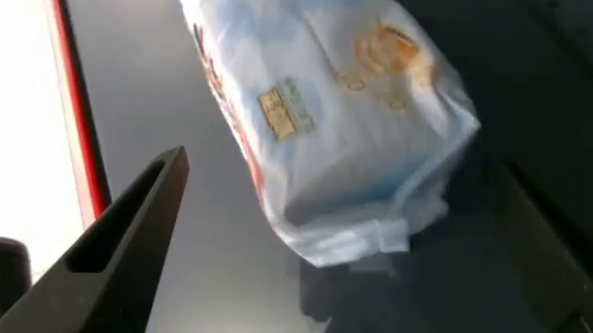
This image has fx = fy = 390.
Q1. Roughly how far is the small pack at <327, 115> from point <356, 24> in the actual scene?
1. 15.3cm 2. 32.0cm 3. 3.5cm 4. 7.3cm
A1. 3

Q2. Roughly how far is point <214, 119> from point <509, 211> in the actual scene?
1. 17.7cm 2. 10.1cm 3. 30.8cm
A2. 1

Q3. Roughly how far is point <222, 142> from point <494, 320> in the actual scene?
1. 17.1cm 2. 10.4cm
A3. 1

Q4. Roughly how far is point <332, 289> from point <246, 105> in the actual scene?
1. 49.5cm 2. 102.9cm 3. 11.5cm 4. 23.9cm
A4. 3

